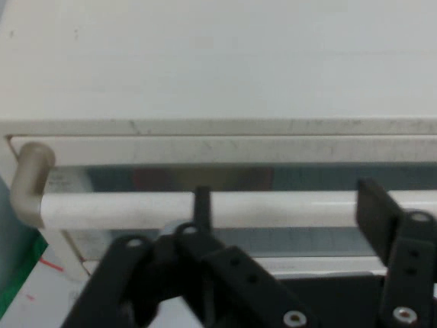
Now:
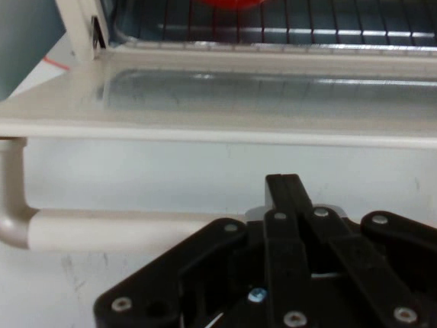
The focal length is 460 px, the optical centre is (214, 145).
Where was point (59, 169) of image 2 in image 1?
out of view
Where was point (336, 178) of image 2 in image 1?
out of view
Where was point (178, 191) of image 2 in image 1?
out of view
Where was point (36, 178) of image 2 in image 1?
out of view
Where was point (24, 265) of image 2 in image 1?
out of view
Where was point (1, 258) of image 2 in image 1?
out of view
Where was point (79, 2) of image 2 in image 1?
[73, 253]
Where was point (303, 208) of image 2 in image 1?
on the gripper
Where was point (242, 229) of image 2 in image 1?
on the gripper
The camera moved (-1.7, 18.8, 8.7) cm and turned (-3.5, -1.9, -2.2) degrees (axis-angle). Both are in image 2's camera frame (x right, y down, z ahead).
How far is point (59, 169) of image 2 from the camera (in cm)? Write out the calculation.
In image 1: out of view, so can't triangulate
Depth ≈ 42.2 cm
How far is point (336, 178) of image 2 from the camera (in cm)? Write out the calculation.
In image 1: out of view, so can't triangulate
Depth ≈ 42.6 cm
